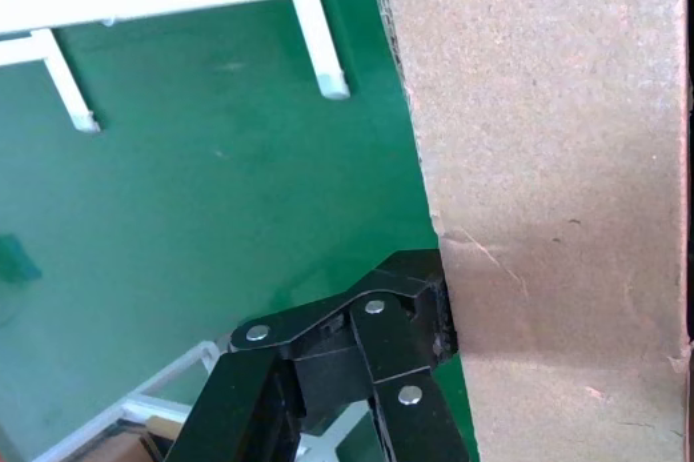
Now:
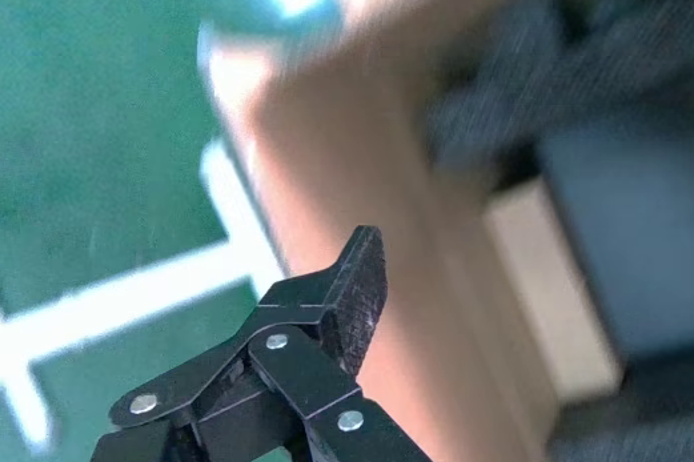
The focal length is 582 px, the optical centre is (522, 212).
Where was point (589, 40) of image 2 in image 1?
out of view
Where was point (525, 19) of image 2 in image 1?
out of view
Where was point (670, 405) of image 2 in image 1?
out of view
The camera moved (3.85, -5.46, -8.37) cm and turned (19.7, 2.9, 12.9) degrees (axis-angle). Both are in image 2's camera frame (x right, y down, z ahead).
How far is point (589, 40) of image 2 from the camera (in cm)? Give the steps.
Match in image 1: out of view, so can't triangulate
Depth ≈ 34.1 cm
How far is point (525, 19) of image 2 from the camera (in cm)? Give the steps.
Match in image 1: out of view, so can't triangulate
Depth ≈ 34.6 cm
